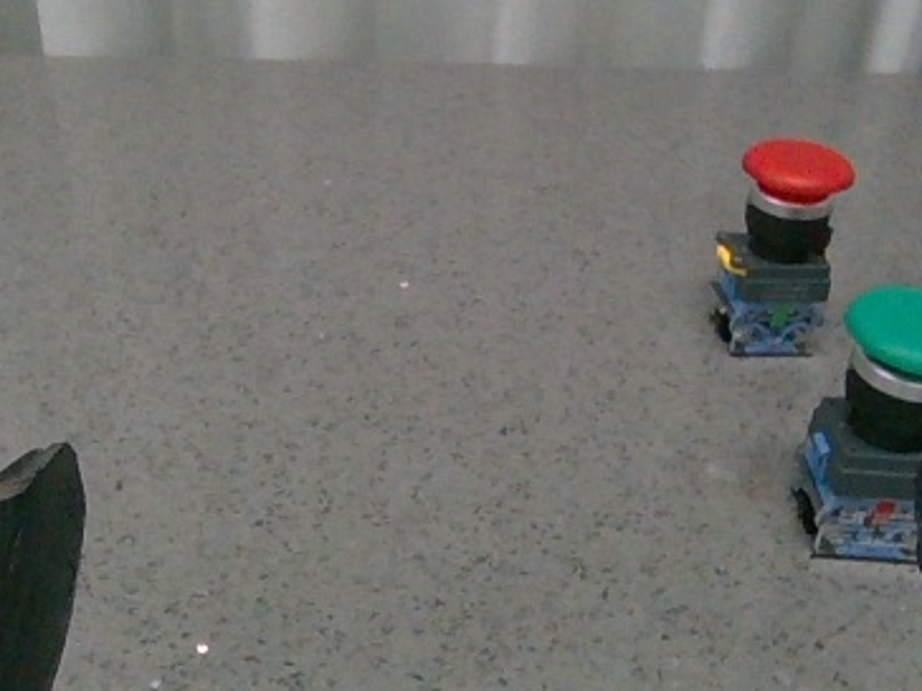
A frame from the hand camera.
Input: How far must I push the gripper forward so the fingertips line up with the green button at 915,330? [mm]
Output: About 141 millimetres
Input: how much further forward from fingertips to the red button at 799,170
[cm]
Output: About 24.4 centimetres
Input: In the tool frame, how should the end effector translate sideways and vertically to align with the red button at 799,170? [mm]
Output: Right: 135 millimetres; down: 82 millimetres
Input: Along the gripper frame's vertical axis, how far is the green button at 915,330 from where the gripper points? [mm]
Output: Down: 80 millimetres
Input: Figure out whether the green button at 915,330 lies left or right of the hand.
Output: Right
